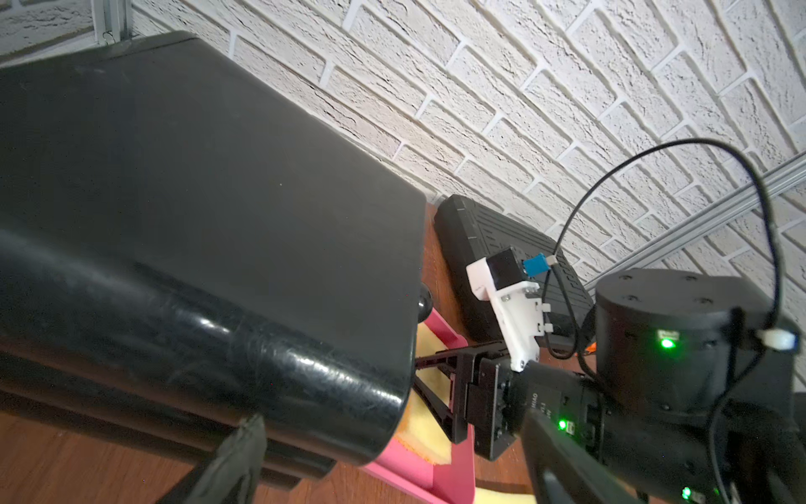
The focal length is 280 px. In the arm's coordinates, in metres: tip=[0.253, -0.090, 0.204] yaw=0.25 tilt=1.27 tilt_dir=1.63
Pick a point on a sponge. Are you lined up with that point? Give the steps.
Sponge: at (421, 434)
Going straight down, the gripper lands at: (354, 441)
Gap right in the picture ≈ 0.125 m
Gap up in the picture ≈ 0.042 m
Picture right, in the arm's axes = (cos(yaw), sin(yaw)) = (cos(0.25), sin(0.25)) = (0.969, 0.247)
Picture up, in the arm's axes = (-sin(yaw), cos(yaw)) = (-0.247, 0.969)
Move = gap right · picture right + gap up · picture up = 0.125 · (0.969, 0.247) + 0.042 · (-0.247, 0.969) = (0.111, 0.072) m
Goal = tip + move = (0.253, -0.090) + (0.111, 0.072) = (0.364, -0.018) m
Length of the move = √(0.111² + 0.072²) = 0.132 m
Lined up (within 0.02 m)? 0.132 ≥ 0.02, so no
